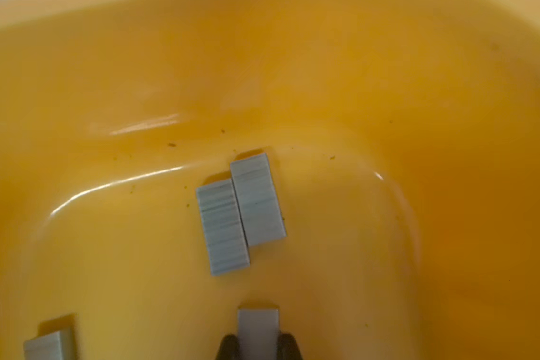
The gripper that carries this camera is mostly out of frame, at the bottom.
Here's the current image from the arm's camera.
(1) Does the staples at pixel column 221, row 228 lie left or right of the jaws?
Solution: left
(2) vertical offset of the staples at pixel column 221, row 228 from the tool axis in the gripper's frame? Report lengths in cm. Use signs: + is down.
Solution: -2.6
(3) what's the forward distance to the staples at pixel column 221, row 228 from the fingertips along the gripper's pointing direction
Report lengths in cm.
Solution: 2.2
